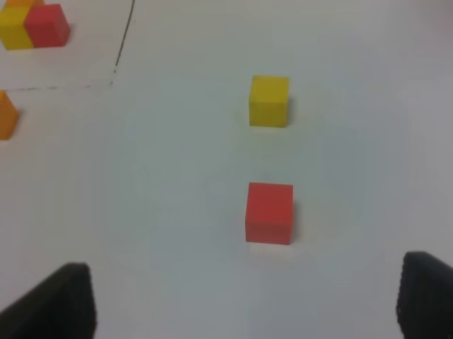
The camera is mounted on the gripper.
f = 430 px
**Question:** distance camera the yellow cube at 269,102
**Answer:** ~45.4 centimetres

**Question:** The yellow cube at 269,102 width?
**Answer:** ~4.1 centimetres

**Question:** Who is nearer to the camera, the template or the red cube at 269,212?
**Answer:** The red cube

